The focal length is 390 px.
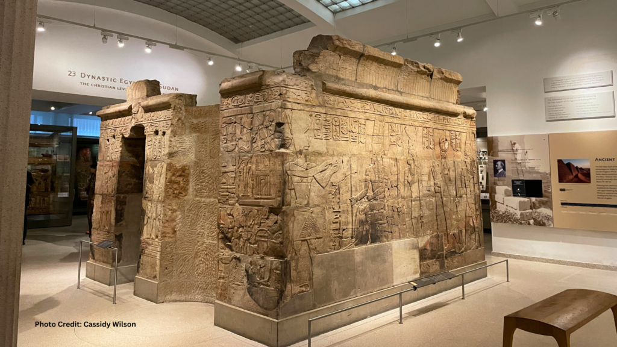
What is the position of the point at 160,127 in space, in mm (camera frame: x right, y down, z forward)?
(-2026, -631, 5395)

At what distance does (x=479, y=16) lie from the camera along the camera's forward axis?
27.2 feet

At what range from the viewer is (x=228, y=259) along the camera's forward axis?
4.15 meters

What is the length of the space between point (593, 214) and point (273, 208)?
609cm

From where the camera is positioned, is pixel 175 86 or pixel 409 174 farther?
pixel 175 86

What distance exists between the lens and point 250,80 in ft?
13.1

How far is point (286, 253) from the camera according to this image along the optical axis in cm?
376

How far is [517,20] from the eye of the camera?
7.71 metres

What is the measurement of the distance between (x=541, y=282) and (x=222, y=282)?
4.78 meters

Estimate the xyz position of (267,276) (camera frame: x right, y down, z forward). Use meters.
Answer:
(-0.39, 1.00, 3.81)

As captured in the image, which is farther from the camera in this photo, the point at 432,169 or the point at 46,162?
the point at 46,162

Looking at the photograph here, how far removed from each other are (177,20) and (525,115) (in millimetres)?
8553

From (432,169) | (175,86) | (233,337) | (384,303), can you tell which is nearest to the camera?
(233,337)

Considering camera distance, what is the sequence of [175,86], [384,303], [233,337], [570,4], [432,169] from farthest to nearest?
[175,86] > [570,4] > [432,169] > [384,303] > [233,337]

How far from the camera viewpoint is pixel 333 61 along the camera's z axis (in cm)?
443

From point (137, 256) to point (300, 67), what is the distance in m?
4.16

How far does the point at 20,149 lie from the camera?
140cm

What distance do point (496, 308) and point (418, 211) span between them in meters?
1.48

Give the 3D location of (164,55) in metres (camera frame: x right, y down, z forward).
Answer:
(-3.55, -2.91, 9.73)

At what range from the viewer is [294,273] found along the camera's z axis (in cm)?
381

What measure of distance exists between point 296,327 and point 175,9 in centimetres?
915

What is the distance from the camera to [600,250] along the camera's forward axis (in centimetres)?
685
